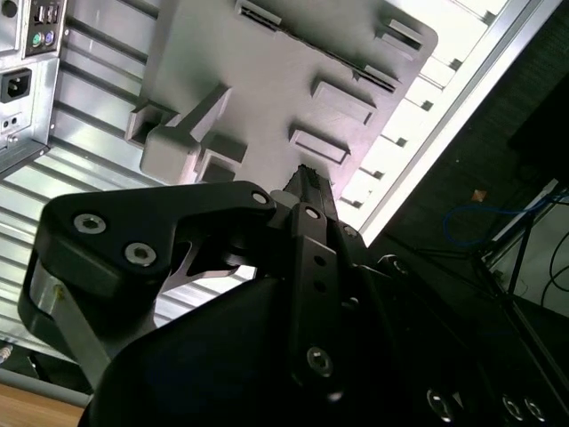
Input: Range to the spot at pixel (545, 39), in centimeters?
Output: 98.3 centimeters
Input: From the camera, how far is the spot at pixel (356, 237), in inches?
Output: 5.1 inches
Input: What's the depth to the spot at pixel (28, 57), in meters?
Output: 0.269 meters
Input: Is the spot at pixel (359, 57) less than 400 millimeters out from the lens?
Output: Yes
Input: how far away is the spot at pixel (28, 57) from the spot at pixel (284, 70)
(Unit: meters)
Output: 0.200 meters
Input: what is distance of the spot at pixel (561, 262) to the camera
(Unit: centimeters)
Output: 127.0 centimeters
